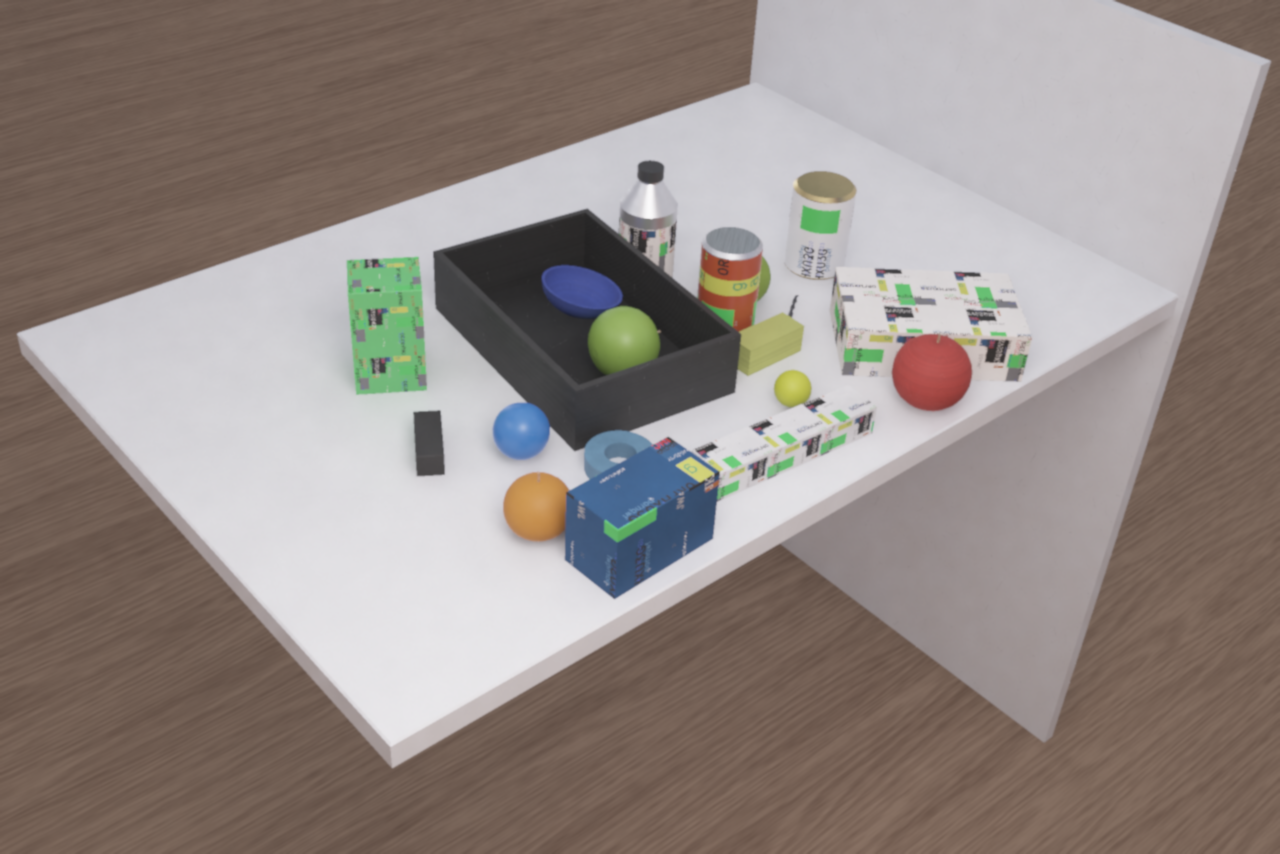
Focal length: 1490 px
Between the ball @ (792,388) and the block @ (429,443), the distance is 0.38 m.
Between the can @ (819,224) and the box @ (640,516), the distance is 0.57 m.
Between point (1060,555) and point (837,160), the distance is 0.63 m.
